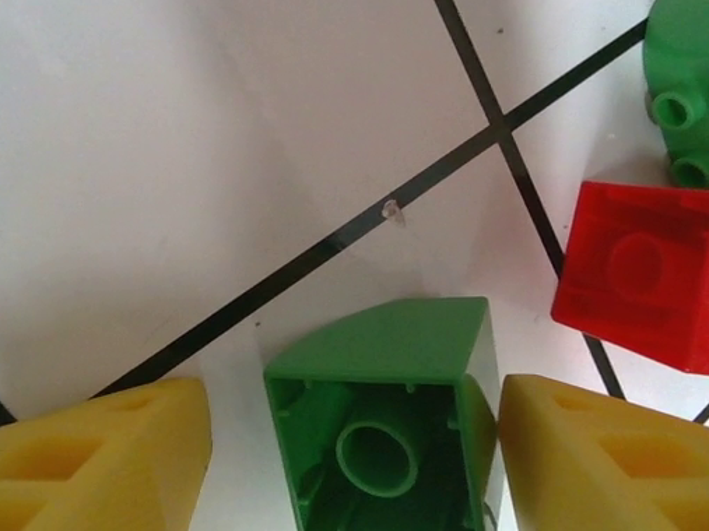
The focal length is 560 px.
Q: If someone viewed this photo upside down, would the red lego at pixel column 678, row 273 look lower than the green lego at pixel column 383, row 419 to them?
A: yes
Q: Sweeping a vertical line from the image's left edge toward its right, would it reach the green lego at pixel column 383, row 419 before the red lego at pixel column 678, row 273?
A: yes
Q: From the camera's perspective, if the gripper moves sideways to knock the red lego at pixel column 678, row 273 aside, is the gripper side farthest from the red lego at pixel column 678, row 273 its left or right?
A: left
